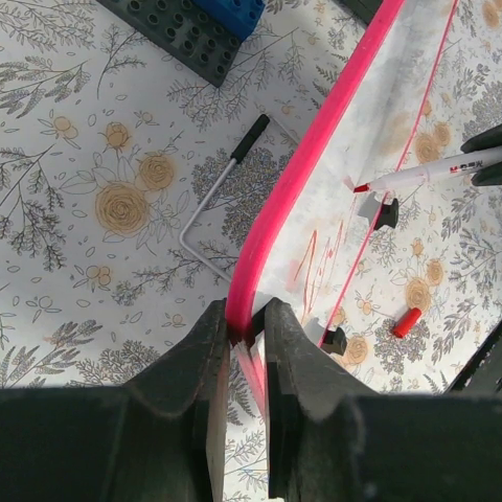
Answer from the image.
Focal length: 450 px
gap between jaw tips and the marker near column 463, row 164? 13.1 cm
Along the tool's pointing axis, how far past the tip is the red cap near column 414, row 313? 17.6 cm
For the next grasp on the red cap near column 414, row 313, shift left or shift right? right
